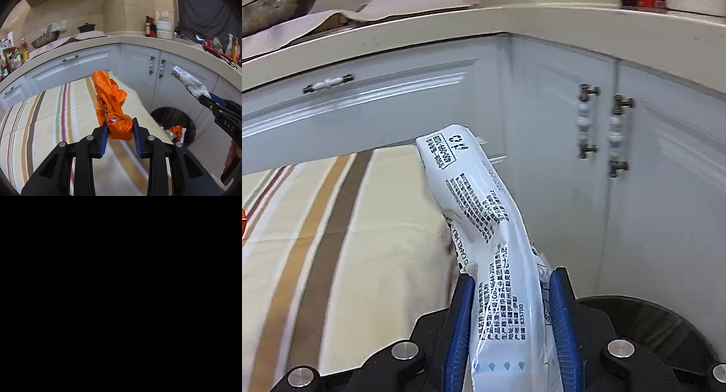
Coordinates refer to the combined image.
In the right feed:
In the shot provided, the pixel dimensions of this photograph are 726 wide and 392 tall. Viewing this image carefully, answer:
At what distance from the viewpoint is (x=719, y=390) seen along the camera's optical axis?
0.178 ft

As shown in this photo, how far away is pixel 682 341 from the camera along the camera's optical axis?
36.8cm

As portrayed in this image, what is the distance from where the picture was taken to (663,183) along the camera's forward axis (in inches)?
15.37

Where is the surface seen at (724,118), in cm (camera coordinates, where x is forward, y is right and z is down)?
(27.3, 22.9, -7.6)

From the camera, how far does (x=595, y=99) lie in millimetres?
486

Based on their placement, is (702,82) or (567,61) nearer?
(702,82)

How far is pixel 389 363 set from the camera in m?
0.073

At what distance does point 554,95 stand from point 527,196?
36.6cm

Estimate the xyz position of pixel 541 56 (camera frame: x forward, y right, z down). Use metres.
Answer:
(0.626, 0.108, -0.269)

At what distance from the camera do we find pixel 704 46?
0.240 meters

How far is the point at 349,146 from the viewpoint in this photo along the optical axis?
765mm

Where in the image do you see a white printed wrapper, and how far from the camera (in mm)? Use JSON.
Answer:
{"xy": [490, 248], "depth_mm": 125}

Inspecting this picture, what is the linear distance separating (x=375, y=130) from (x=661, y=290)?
0.663m

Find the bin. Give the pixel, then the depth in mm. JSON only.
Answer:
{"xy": [655, 322], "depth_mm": 405}

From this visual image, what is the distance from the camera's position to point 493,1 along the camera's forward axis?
3.476 ft

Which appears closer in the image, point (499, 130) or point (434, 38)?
point (434, 38)

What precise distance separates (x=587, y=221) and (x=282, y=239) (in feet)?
1.644

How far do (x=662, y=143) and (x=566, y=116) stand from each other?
0.799 ft

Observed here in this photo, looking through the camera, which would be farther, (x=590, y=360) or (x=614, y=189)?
(x=614, y=189)
